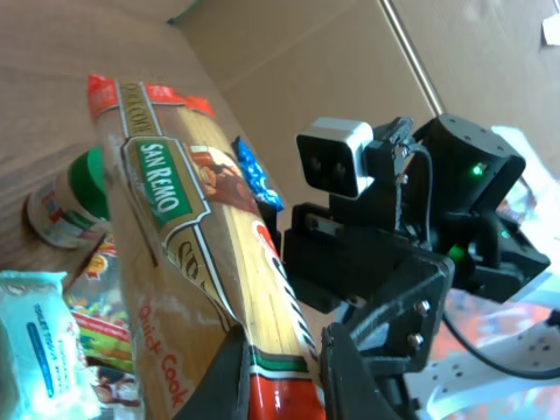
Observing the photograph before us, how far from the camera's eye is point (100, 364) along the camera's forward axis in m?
0.300

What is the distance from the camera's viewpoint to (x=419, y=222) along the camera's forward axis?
0.876 ft

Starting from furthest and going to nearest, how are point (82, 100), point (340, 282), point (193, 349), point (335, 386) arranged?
point (82, 100) > point (340, 282) > point (193, 349) > point (335, 386)

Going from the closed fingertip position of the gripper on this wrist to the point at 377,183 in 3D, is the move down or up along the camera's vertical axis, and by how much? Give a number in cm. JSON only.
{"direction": "up", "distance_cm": 4.9}

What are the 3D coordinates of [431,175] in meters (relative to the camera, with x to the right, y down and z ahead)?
(0.105, -0.024, 0.263)

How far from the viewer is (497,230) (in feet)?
0.951

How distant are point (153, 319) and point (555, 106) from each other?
1059 millimetres

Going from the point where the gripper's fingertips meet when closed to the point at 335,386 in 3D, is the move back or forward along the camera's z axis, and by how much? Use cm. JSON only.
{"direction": "back", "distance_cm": 2.8}

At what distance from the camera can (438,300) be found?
195 millimetres

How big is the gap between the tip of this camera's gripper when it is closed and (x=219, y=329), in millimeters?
15

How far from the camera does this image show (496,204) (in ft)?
0.943

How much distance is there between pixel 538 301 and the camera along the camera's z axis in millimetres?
351

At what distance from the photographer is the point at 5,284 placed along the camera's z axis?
0.255 meters

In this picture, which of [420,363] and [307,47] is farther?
[307,47]

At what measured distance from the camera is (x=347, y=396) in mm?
63

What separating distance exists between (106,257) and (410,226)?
0.267 meters

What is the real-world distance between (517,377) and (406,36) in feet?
2.476

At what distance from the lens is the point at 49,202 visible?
1.057 ft

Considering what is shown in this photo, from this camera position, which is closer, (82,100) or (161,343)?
(161,343)

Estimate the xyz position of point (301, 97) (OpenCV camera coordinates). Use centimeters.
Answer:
(5.5, -28.7, 96.7)

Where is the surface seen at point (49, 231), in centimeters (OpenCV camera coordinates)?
(-20.1, 1.9, 33.0)

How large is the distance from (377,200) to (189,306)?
0.158m

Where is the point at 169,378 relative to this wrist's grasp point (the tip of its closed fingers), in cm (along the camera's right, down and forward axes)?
(-2.8, 1.0, 0.4)

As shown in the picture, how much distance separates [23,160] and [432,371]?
520 millimetres

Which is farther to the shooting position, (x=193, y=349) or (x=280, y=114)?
(x=280, y=114)

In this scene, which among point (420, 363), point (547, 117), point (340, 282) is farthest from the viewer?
point (547, 117)
